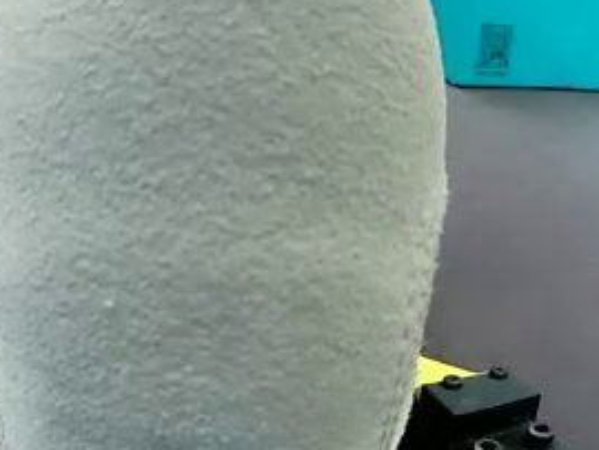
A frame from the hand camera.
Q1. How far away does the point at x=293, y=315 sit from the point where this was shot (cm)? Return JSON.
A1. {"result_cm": 5.3}

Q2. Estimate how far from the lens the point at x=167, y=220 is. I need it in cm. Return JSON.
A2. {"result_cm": 4.8}

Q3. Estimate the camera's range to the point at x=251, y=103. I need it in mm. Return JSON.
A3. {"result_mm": 49}

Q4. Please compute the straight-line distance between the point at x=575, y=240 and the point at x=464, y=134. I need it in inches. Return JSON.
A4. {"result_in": 4.9}

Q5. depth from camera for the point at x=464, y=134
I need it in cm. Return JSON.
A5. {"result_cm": 31.0}

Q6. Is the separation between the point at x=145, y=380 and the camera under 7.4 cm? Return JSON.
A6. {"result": true}

